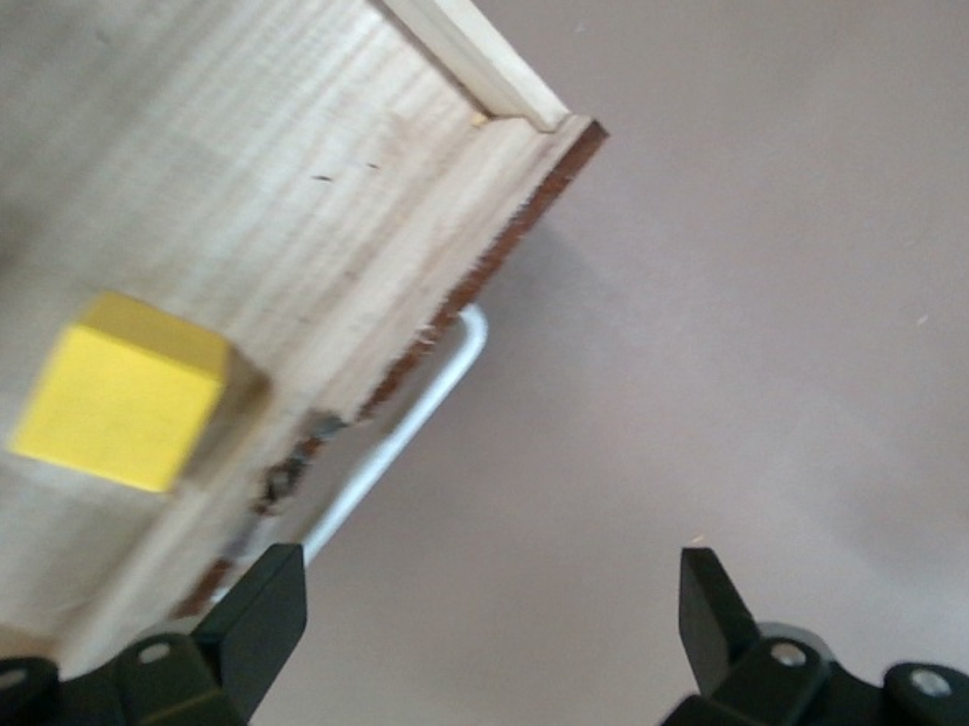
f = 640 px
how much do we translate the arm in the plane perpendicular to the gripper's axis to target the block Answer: Left 5.0 inches, then up 1.6 inches
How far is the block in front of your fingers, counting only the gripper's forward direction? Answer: About 1.9 inches
